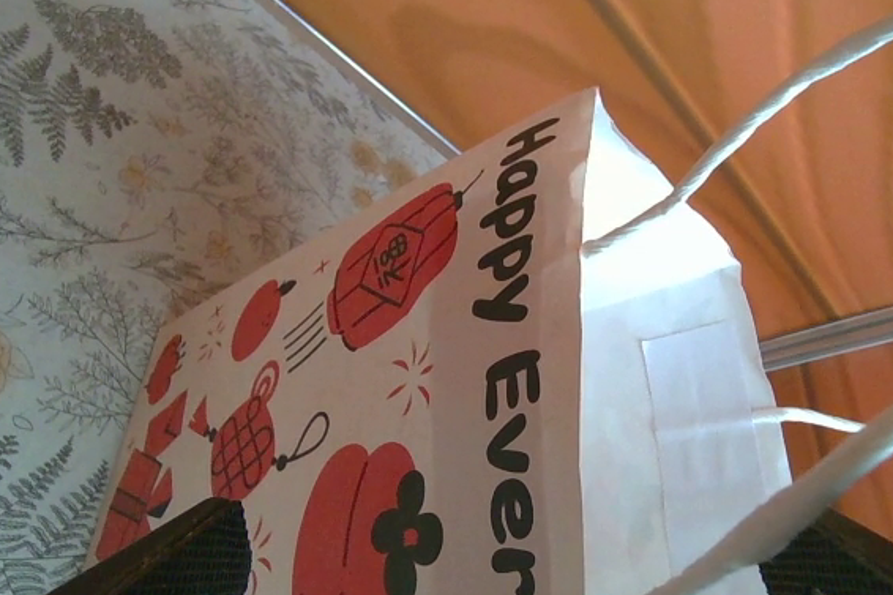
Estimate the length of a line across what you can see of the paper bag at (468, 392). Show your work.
Actual span ≈ 27.2 cm
Edges: (142, 392), (769, 392)
Apparent span = 769 − 142 = 627 px
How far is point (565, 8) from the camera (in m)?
0.50
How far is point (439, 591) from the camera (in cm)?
13.3
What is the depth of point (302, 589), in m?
0.16
